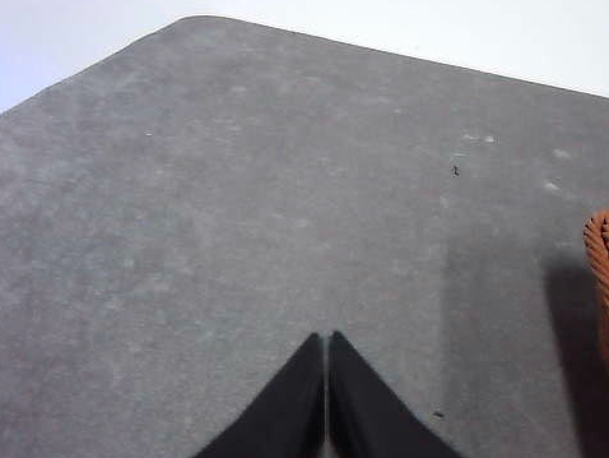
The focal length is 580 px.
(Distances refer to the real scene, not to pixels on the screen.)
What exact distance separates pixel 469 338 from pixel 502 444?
6.5 cm

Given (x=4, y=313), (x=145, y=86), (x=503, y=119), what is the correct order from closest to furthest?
(x=4, y=313), (x=145, y=86), (x=503, y=119)

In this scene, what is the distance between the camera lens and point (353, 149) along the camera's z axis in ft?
1.596

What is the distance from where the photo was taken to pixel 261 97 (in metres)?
0.552

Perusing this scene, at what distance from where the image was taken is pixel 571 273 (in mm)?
376

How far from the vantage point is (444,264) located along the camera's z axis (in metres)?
0.367

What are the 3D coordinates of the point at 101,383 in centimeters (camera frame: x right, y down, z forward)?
(-8.9, 6.8, 26.3)

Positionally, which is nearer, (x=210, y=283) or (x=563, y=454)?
(x=563, y=454)

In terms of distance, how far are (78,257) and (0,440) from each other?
0.384ft

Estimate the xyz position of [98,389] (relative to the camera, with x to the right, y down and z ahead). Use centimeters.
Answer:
(-8.9, 7.0, 26.0)

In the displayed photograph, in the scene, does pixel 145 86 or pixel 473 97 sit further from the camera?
pixel 473 97

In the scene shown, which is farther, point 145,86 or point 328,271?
point 145,86

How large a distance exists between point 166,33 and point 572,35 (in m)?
0.480

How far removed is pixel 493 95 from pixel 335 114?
0.723 feet

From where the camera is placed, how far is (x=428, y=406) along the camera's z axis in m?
0.274

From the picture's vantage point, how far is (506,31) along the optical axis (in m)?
0.680

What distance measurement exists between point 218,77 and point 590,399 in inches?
17.50

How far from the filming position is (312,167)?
1.482 feet

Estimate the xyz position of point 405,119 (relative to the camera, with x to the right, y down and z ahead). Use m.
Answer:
(0.098, -0.107, 0.555)

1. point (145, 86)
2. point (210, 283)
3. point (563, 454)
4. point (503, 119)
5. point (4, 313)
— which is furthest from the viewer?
point (503, 119)

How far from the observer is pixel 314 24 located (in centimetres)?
72.9

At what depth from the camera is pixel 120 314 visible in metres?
0.299

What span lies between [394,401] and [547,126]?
0.558m
